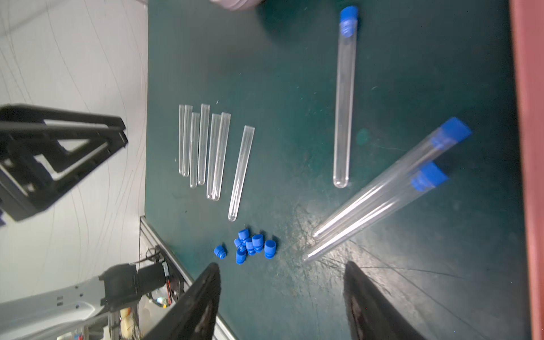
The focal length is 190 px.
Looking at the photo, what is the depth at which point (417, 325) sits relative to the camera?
0.529ft

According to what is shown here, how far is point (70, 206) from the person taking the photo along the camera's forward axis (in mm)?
586

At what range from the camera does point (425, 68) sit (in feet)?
0.519

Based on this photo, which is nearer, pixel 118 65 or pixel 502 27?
pixel 502 27

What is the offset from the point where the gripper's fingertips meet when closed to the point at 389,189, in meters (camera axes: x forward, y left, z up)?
(0.078, -0.100, 0.031)

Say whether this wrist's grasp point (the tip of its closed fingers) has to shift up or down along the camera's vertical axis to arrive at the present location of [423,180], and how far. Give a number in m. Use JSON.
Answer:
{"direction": "up", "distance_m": 0.039}

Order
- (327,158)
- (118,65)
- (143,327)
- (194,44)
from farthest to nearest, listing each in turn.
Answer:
(143,327)
(118,65)
(194,44)
(327,158)

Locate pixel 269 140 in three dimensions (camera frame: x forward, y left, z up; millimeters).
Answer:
(277, 13, 33)

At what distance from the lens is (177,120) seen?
19.72 inches

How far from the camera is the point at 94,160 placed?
0.542ft

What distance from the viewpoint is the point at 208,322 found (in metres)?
0.087

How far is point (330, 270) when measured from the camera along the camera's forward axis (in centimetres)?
21.3

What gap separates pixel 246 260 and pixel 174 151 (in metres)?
0.355

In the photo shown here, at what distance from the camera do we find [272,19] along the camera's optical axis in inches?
10.76

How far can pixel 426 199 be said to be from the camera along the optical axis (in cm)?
15.8

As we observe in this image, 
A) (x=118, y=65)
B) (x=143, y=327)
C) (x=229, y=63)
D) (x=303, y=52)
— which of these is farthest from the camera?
(x=143, y=327)

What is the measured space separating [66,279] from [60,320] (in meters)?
0.335

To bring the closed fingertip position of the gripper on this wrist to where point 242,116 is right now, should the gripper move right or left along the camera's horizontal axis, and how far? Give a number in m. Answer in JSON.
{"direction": "left", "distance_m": 0.059}

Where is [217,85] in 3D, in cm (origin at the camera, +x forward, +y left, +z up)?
(36.9, 11.9, 14.5)

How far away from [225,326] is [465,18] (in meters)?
0.489

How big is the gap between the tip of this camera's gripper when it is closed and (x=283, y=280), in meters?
0.190

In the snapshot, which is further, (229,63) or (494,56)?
(229,63)

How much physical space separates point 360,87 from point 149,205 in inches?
28.43

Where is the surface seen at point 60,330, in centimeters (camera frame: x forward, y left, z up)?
(38.5, 44.0, -30.9)

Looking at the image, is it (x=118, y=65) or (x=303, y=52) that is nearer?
(x=303, y=52)

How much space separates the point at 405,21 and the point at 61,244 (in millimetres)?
943

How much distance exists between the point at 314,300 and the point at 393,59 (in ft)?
0.832
